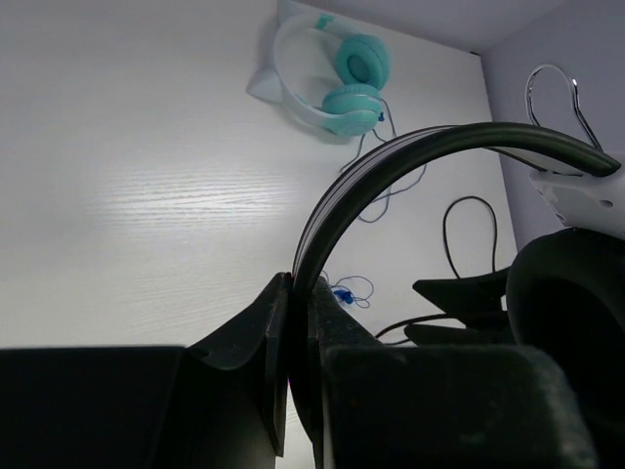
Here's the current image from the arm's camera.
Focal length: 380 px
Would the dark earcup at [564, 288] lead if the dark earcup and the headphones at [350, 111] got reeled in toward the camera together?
Yes
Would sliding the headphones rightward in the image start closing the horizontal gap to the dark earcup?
Yes
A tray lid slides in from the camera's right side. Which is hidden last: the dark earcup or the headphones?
The headphones
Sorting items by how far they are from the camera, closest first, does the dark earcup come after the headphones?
No
